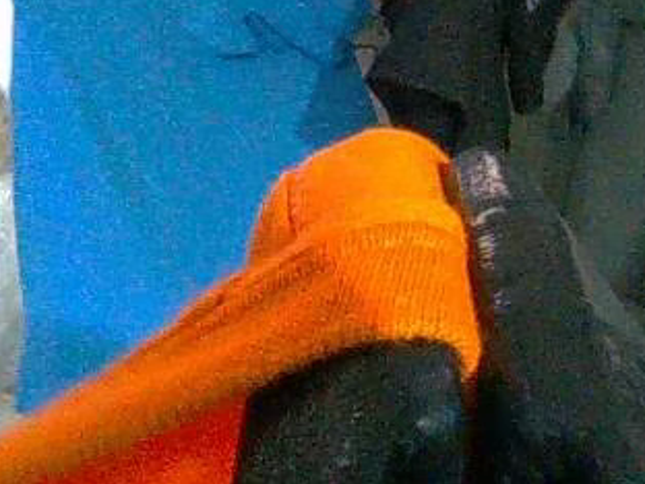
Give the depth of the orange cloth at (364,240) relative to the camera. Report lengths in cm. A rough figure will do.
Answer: 7 centimetres
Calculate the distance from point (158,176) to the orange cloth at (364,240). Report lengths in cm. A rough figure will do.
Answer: 69 centimetres
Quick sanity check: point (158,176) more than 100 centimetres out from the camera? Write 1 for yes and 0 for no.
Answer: 0
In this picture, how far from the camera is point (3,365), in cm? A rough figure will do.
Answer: 121 centimetres
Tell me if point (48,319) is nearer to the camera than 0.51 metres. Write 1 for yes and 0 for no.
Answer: 0
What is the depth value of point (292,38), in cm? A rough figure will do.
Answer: 84 centimetres
